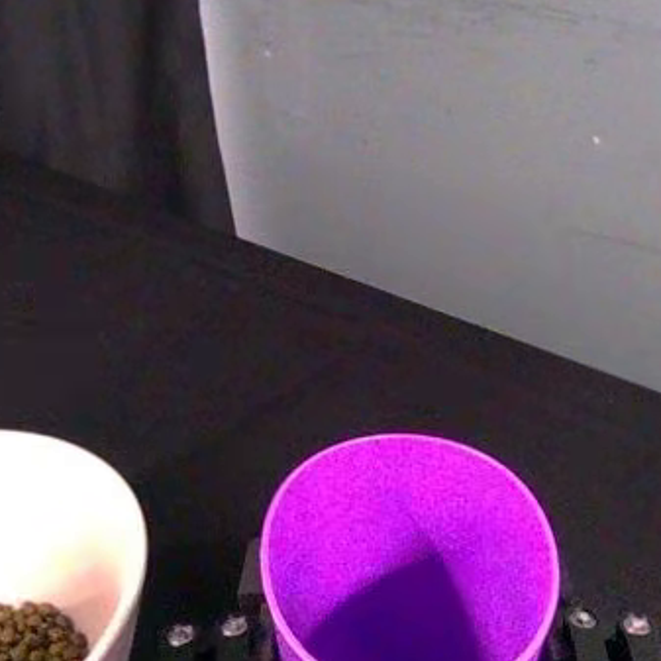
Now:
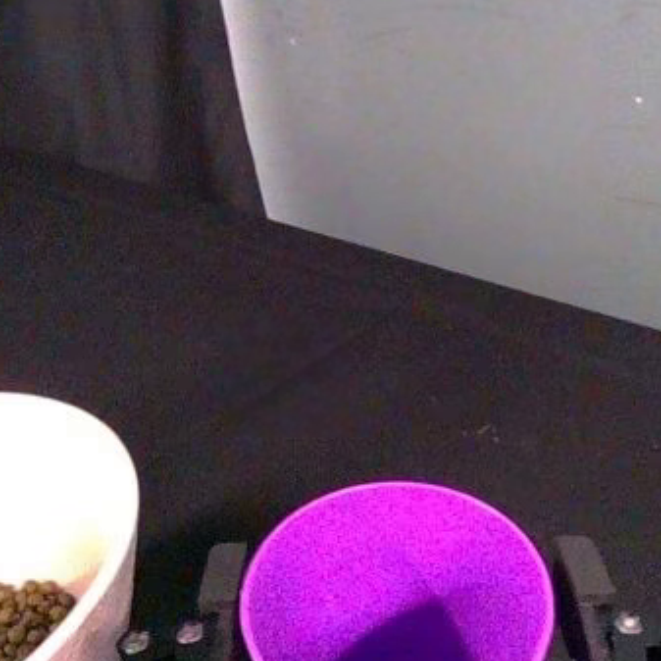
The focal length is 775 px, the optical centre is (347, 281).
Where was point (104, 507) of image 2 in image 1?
[107, 542]
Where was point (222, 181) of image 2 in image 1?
[192, 188]
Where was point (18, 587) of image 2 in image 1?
[16, 608]
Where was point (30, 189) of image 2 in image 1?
[5, 193]
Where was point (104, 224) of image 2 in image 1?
[81, 236]
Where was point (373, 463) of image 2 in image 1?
hidden
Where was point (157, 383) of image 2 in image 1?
[138, 405]
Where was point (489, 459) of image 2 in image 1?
hidden
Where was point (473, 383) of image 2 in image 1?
[435, 418]
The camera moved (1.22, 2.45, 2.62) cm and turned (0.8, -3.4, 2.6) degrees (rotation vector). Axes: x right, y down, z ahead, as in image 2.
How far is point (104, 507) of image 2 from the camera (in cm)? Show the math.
Same point in image 1: (107, 542)
Lens distortion: small
With the camera's turn undone = (107, 542) rotated by (-0.8, 3.4, -2.6) degrees = (168, 559)
Parallax in x = 168 − 104 = 64 px
Pixels from centre = 168 − 347 = -179 px
Depth = (focal length × move right − pixels from centre × move ahead) / parallax = (775 × 1.22 − (-179) × 2.62) / 64 = (945.5 − (-468.98)) / 64 = 1414.48 / 64 = 22.1 cm
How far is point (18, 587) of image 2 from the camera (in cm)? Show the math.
Same point in image 1: (16, 608)
Lens distortion: small
With the camera's turn undone = (16, 608) rotated by (-0.8, 3.4, -2.6) degrees = (82, 627)
Parallax in x = 82 − 18 = 64 px
Pixels from centre = 82 − 347 = -265 px
Depth = (focal length × move right − pixels from centre × move ahead) / parallax = (775 × 1.22 − (-265) × 2.62) / 64 = (945.5 − (-694.3)) / 64 = 1639.8 / 64 = 25.6 cm
